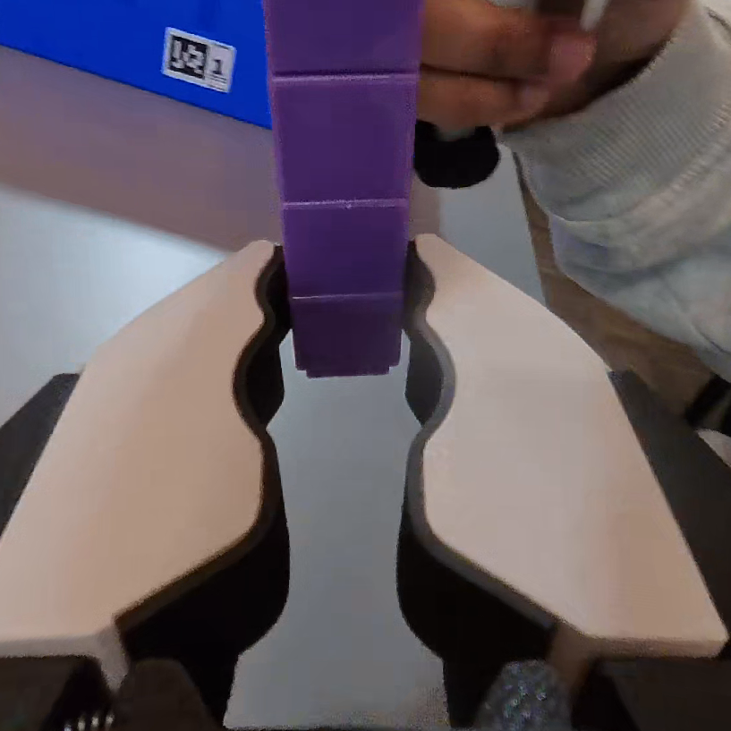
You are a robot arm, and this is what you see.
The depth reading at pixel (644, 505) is 7.8 centimetres.
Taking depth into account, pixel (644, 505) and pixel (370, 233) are 5.5 centimetres apart.
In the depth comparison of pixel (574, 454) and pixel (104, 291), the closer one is pixel (574, 454).
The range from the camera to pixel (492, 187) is 47.5 centimetres.
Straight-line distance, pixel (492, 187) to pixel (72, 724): 45.2 centimetres.
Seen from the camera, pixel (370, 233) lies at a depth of 10.9 centimetres.
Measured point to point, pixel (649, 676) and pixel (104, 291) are 27.7 centimetres apart.
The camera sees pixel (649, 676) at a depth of 6.4 centimetres.
